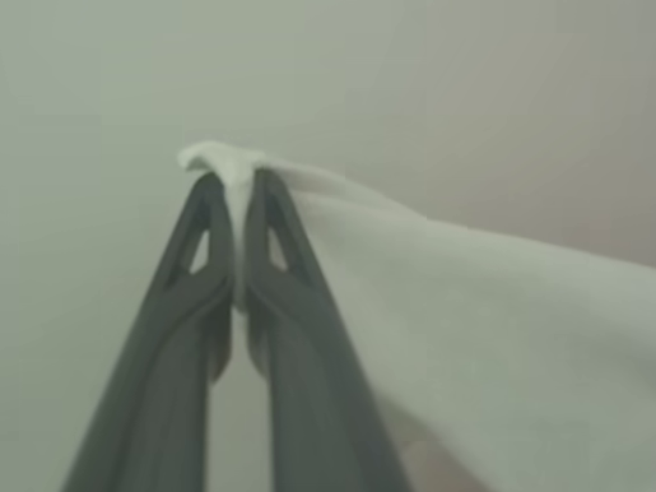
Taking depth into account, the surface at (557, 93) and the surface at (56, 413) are 28 cm apart.
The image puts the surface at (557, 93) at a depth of 26 cm.
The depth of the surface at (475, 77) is 25 cm.
